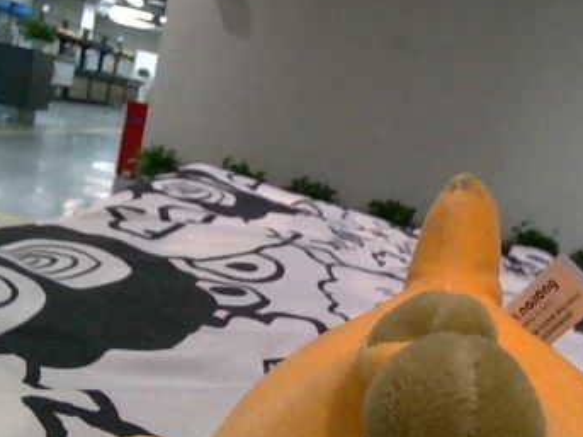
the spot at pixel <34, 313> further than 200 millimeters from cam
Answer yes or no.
yes
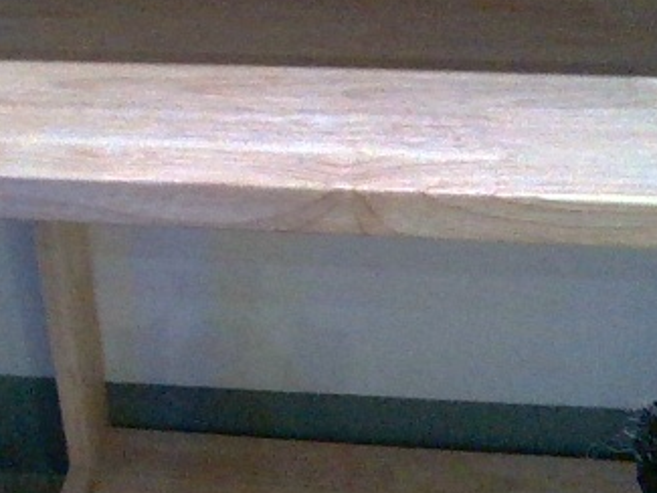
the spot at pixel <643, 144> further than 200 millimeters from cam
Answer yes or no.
yes
